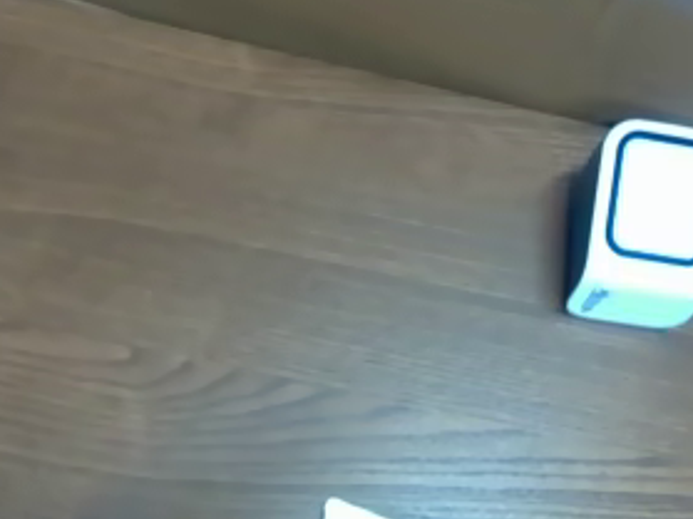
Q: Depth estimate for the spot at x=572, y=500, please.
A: 0.522 meters
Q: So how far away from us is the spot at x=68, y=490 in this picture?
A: 0.502 meters
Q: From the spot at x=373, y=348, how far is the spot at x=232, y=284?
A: 0.108 meters
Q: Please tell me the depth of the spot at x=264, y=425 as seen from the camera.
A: 0.527 meters
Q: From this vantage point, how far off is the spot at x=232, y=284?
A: 0.564 meters
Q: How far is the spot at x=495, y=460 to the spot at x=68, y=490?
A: 0.274 meters
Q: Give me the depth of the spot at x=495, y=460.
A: 0.529 meters
